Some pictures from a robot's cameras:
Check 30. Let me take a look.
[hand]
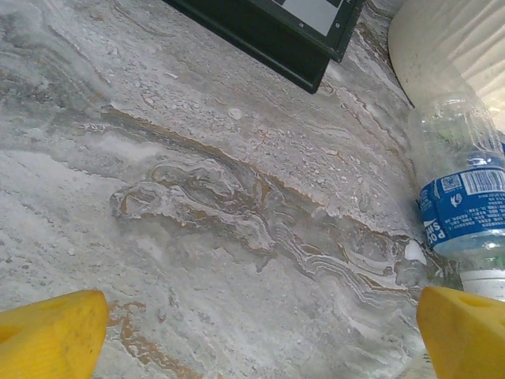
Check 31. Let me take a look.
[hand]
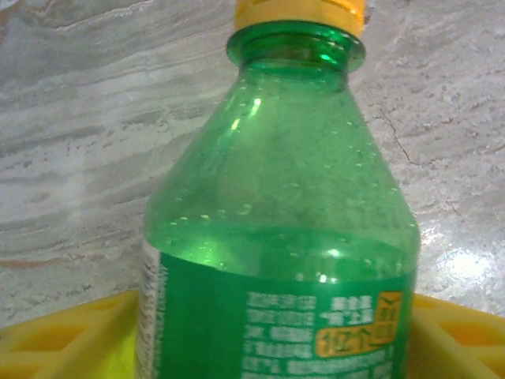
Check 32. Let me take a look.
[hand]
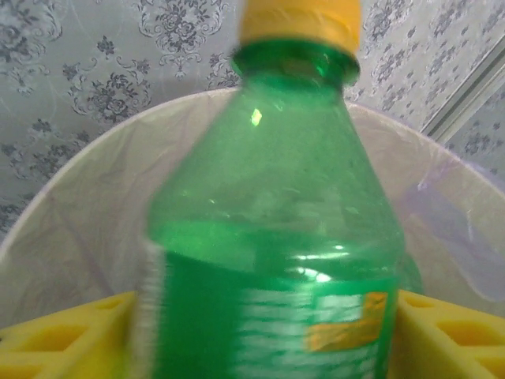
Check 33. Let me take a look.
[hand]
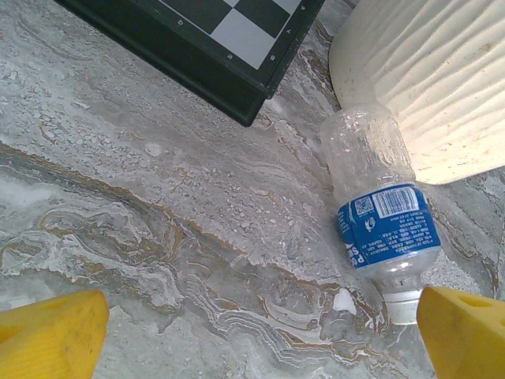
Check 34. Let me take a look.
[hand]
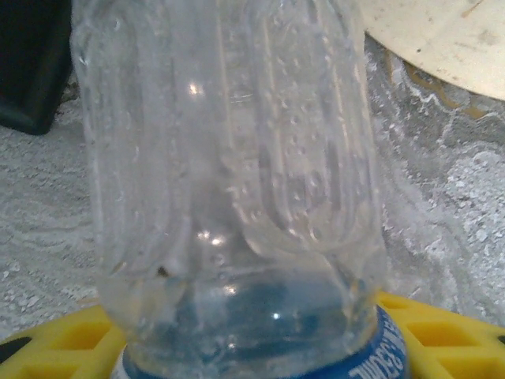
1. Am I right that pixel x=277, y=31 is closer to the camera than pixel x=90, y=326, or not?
no
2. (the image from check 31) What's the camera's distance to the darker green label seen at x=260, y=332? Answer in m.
approximately 0.055 meters
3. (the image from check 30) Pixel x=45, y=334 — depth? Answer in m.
approximately 0.068 meters
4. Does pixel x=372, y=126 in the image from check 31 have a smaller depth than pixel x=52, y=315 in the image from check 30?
no
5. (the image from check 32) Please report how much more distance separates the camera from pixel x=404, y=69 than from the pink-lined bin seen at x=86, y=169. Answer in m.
approximately 0.294 meters
